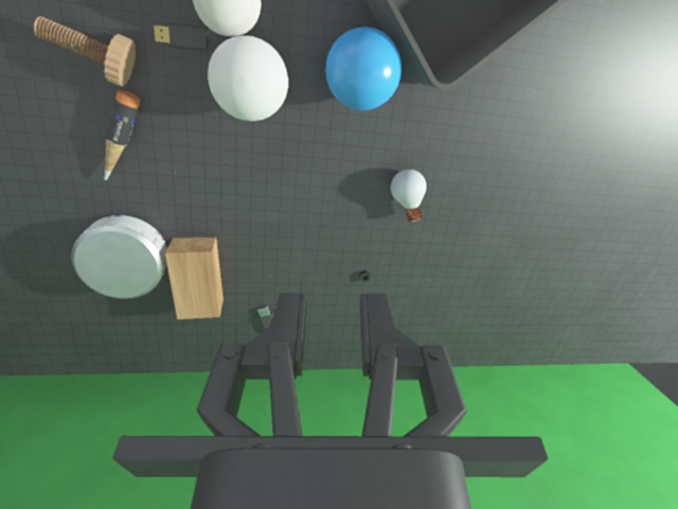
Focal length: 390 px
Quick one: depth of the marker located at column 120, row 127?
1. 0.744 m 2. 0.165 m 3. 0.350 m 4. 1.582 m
3
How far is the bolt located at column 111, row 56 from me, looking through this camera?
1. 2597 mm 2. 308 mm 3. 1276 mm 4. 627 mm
2
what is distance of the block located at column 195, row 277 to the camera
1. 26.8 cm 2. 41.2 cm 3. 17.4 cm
2
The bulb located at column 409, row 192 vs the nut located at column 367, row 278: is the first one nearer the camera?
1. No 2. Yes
2
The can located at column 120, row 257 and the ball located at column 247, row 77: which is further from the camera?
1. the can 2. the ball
1
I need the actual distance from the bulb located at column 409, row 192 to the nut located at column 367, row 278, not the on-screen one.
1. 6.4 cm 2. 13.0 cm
2
